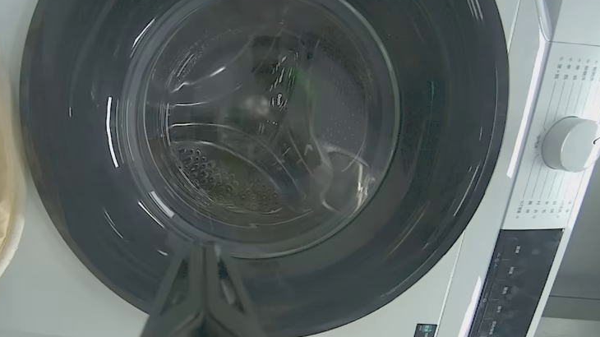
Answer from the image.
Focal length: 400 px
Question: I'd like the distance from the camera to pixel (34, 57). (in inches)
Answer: Roughly 16.0 in.

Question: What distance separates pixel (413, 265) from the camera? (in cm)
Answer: Maybe 45.7 cm.

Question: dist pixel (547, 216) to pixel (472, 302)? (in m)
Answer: Estimated: 0.134 m.

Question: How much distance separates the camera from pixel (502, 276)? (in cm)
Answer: Depth: 54.0 cm.

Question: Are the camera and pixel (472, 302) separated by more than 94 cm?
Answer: no

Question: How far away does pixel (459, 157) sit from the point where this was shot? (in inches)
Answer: About 17.7 in from the camera.

